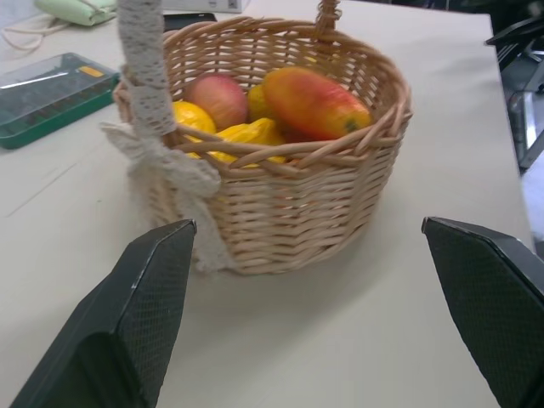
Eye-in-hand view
Between pixel (473, 328) and pixel (280, 83), the one lying at greater depth is pixel (280, 83).
The distance from the camera to the basket at (280, 212) is 185 mm.
A string stretched from the basket at (280, 212) to pixel (267, 333) would measure 83 mm.
The z-distance from the camera to pixel (351, 90) is 290 mm.
Ranking pixel (497, 166) and pixel (15, 39) by depth, the farther comes out as pixel (15, 39).
The camera sees pixel (523, 354) at a depth of 63 mm.
